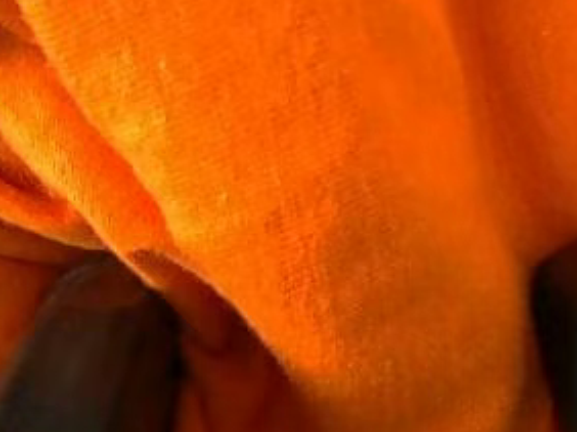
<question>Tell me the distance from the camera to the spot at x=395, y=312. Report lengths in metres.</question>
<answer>Around 0.077 metres.</answer>
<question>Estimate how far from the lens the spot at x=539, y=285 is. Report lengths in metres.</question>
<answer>Around 0.089 metres.</answer>
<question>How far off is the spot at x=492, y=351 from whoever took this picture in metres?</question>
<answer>Around 0.083 metres.</answer>
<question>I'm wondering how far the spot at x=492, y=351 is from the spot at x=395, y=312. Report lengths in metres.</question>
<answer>Around 0.013 metres.</answer>
